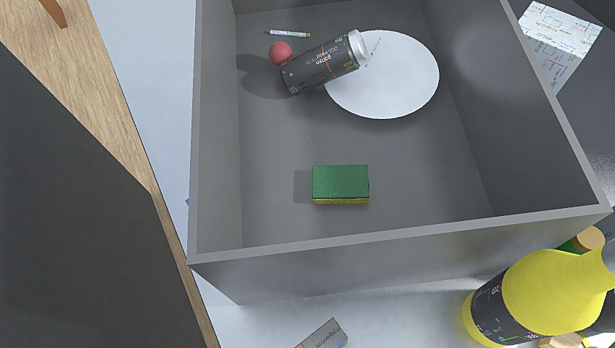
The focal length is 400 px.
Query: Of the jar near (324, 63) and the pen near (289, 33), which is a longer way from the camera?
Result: the pen
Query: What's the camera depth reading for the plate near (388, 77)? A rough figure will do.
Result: 73 centimetres
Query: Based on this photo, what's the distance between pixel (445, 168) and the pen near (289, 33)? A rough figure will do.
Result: 40 centimetres
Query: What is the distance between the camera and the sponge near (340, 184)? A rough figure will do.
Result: 62 centimetres
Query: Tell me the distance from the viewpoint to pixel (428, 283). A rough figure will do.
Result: 57 centimetres
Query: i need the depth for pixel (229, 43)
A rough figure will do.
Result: 73 centimetres
